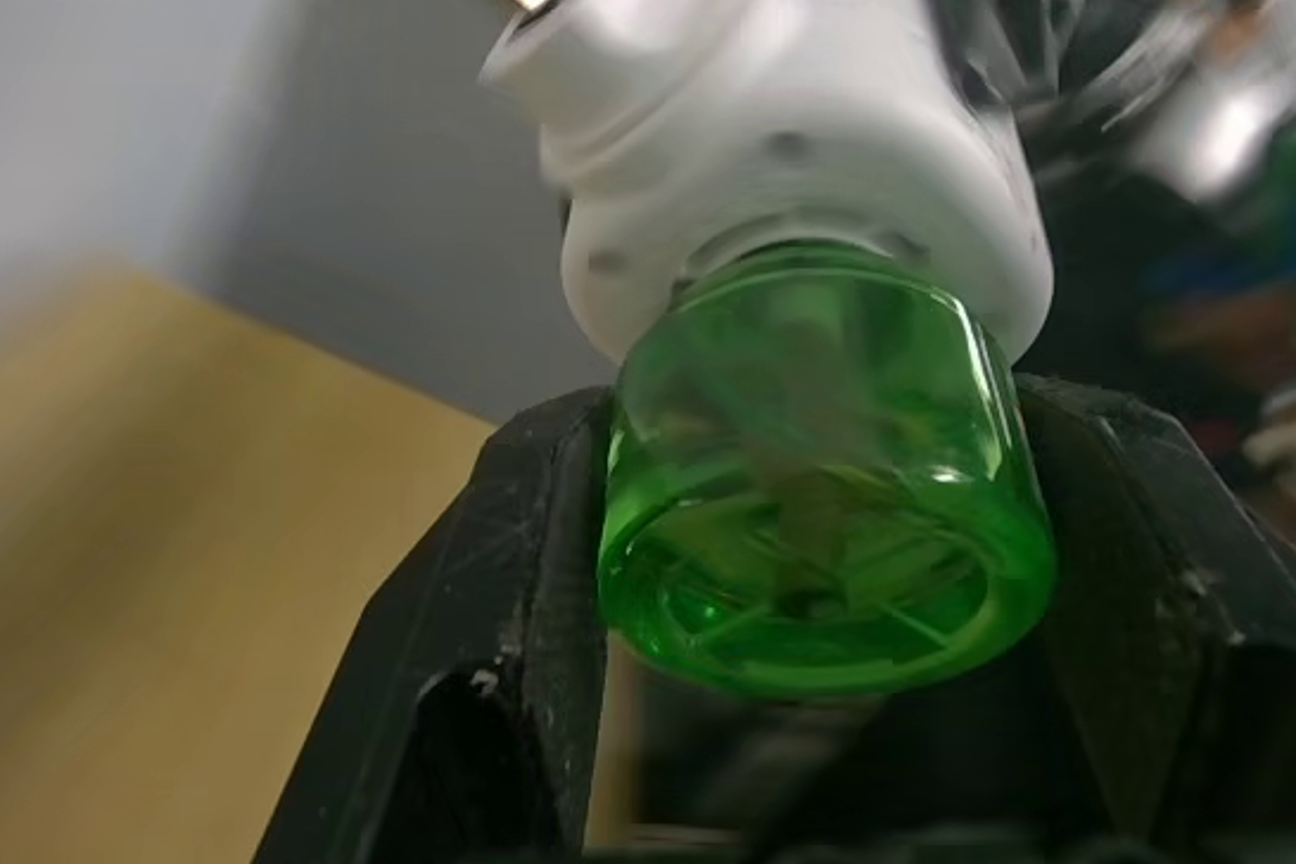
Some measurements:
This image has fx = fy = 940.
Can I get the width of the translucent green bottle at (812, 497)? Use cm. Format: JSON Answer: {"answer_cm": 3.9}
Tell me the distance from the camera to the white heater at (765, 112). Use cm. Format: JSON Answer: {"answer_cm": 9.4}
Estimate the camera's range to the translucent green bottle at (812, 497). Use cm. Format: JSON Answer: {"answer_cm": 7.9}
